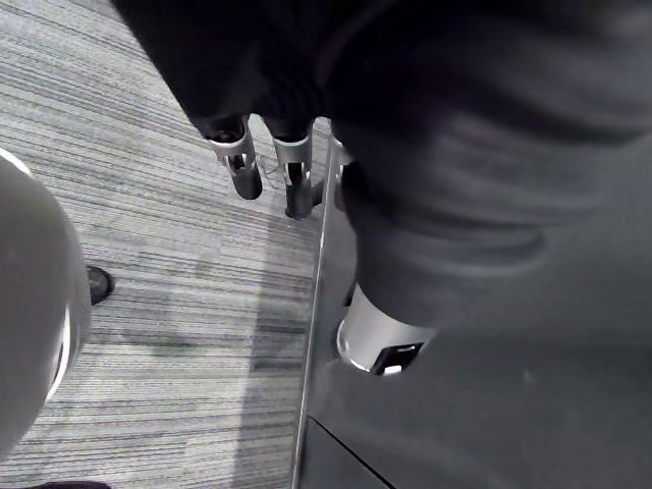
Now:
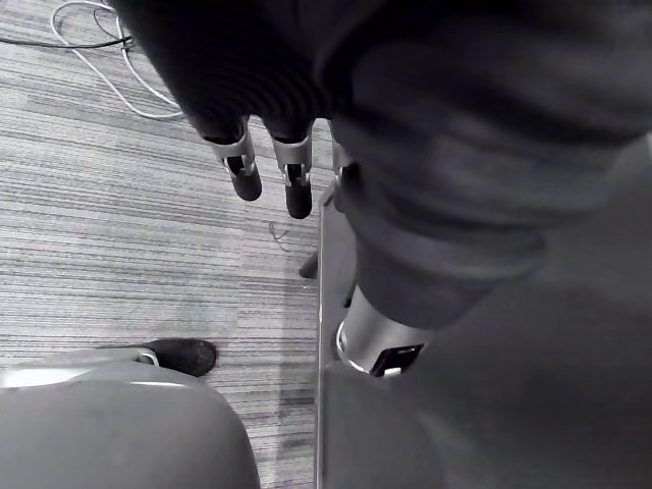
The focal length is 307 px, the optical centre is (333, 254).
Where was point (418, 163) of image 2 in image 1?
on the gripper
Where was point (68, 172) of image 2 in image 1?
[49, 58]
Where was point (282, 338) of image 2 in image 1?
[262, 271]
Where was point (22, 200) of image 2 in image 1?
out of view
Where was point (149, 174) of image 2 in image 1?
[140, 79]
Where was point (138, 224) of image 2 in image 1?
[124, 131]
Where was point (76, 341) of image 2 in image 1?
hidden
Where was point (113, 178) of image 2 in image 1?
[99, 75]
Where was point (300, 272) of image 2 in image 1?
[285, 211]
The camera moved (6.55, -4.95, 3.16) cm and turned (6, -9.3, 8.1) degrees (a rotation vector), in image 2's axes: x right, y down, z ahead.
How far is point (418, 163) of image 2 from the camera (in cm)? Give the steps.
Match in image 1: it moves with the camera, so can't triangulate
Depth by eye ≈ 6.3 cm
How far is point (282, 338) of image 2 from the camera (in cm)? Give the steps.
Match in image 1: (262, 271)
Lens distortion: small
Without the rotation = (262, 271) rotated by (-6, 9.3, -8.1) degrees = (318, 309)
Shift in x = 318 - 282 = 36 px
Pixels from centre = 318 - 333 = -15 px
Depth = (focal length * move right - pixels from centre * move ahead) / shift = (307 * 6.55 - (-15) * 3.16) / 36 = (2010.85 - (-47.4)) / 36 = 2058.25 / 36 = 57.2 cm
